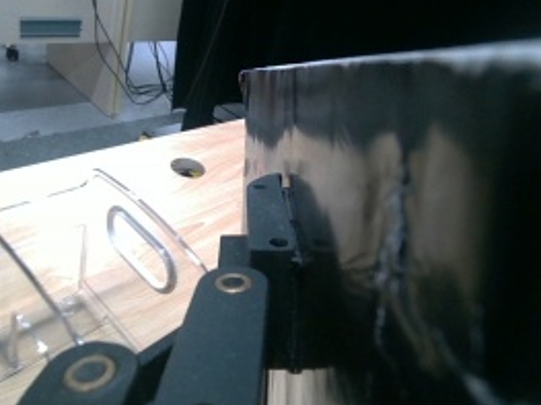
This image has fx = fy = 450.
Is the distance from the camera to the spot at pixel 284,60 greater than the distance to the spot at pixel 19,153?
Yes.

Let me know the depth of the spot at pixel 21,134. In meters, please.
1.58 m.

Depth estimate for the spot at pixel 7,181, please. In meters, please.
0.50 m.

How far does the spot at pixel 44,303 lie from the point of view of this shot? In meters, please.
0.26 m.

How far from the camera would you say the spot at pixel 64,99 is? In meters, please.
1.87 m.

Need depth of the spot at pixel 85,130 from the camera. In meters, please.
1.73 m.

